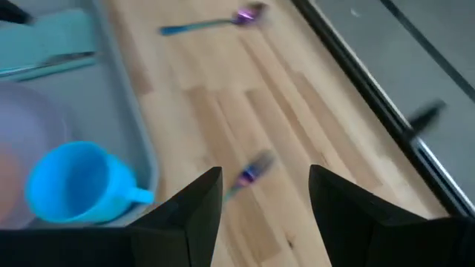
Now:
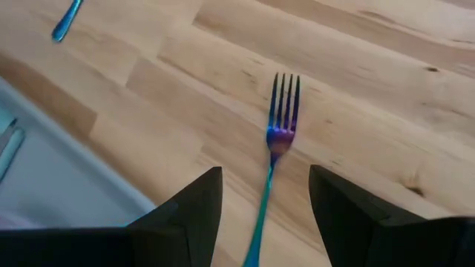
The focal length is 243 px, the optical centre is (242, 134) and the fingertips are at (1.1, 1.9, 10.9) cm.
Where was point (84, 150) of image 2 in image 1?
[135, 102]
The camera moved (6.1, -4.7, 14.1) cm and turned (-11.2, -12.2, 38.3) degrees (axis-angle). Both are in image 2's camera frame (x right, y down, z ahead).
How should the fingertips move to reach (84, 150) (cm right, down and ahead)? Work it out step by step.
Match in image 1: (135, 102)
Lens distortion: small
With the camera's turn undone = (135, 102) rotated by (11.2, 12.2, -38.3) degrees = (176, 114)
Disparity in x = 176 - 84 = 92 px
Pixels from centre = 176 - 242 = -66 px
Depth = (focal length · move right - pixels from centre · move ahead) / disparity = (243 · 6.1 - (-66) · 14.1) / 92 = (1482.3 - (-930.6)) / 92 = 2412.9 / 92 = 26.2 cm
Right of the camera ≈ -17.2 cm
Down from the camera ≈ 1.7 cm
From the fingertips = (right, down, depth) - fingertips = (-17.2, 1.7, 26.2) - (1.1, 1.9, 10.9) = (-18.3, -0.2, 15.3) cm
Between the fingers? no
